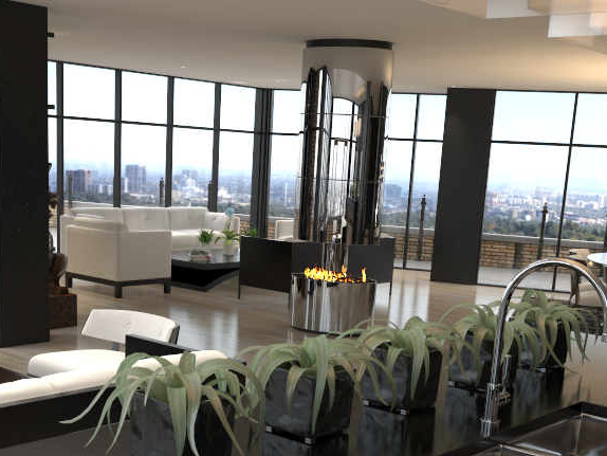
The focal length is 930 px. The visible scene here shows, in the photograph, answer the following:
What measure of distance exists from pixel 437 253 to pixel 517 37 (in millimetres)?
5963

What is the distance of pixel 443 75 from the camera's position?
39.2 ft

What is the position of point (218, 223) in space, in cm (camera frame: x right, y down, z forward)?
(-128, -5, 1425)

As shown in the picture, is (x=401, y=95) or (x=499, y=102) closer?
(x=499, y=102)

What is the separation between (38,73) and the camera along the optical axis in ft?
25.6

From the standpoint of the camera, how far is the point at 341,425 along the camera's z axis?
2080 millimetres

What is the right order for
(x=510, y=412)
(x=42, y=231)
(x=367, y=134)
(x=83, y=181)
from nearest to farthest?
(x=510, y=412) → (x=42, y=231) → (x=367, y=134) → (x=83, y=181)

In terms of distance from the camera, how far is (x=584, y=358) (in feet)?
10.3

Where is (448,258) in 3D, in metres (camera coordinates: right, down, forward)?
(2.12, 0.46, 13.78)

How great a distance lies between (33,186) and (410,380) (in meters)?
6.12

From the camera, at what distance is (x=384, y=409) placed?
231 centimetres

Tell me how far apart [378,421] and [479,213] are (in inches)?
460

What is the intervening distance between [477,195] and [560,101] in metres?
1.65

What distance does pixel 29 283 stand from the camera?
7849mm

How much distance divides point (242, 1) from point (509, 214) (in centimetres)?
749

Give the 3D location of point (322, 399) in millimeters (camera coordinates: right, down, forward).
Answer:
(41, 371, 2011)

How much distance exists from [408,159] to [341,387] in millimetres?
13326

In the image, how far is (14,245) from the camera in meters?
7.72

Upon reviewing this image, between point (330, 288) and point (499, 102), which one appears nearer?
point (330, 288)

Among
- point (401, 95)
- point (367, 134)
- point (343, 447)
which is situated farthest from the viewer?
point (401, 95)

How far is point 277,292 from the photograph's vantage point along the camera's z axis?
11.8 m

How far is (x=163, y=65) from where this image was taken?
41.2ft

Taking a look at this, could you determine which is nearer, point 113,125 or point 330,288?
point 330,288
